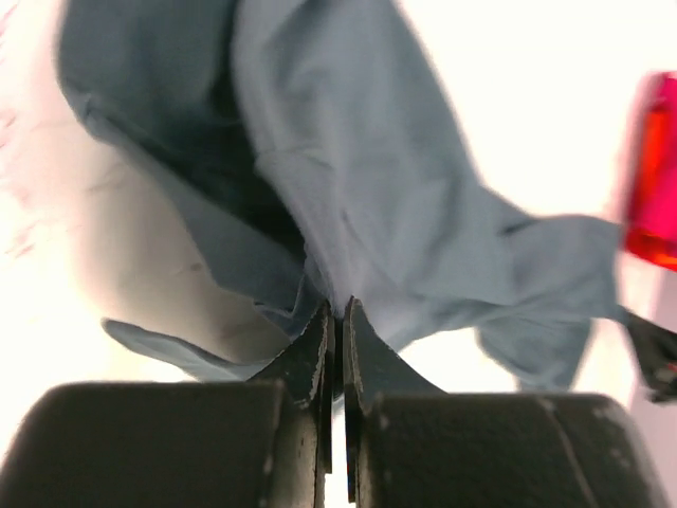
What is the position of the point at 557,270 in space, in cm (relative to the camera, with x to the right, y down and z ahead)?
(22.2, 1.5, 42.9)

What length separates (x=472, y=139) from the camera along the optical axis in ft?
1.201

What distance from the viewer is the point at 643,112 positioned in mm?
565

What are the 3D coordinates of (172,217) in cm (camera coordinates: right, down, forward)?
(-9.5, -2.1, 22.9)

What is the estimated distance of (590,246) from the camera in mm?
484

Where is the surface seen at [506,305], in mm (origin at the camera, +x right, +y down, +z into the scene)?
(148, 45, 377)

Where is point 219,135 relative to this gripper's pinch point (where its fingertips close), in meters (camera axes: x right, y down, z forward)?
(-0.067, -0.085, 0.079)

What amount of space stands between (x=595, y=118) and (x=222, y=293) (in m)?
0.479

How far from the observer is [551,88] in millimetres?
427

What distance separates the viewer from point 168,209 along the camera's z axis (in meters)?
0.227

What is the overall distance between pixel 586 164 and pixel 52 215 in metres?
0.528

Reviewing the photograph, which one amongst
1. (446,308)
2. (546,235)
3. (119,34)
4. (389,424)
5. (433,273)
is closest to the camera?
(389,424)

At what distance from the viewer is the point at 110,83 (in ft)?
0.647

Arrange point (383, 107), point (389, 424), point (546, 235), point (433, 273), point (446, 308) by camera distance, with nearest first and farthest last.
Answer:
point (389, 424) → point (383, 107) → point (433, 273) → point (446, 308) → point (546, 235)

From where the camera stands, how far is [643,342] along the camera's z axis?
478mm

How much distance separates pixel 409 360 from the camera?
0.358 m

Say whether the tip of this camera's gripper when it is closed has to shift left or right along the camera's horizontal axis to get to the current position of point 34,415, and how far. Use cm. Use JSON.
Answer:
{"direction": "left", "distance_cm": 2.3}

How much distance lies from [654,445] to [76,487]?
0.910m

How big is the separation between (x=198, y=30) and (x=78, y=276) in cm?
14.0

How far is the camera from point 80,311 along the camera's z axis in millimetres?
210

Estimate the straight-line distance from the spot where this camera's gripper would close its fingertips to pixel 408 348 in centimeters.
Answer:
22.1

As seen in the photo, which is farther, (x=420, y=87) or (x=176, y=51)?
(x=420, y=87)

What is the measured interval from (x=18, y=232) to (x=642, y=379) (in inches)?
23.80

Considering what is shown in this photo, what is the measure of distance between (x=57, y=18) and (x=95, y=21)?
0.016 metres

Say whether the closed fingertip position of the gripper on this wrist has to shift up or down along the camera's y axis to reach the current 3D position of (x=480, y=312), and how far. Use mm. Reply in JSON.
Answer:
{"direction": "down", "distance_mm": 32}

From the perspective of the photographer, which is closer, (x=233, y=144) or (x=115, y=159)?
(x=115, y=159)

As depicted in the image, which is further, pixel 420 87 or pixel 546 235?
pixel 546 235
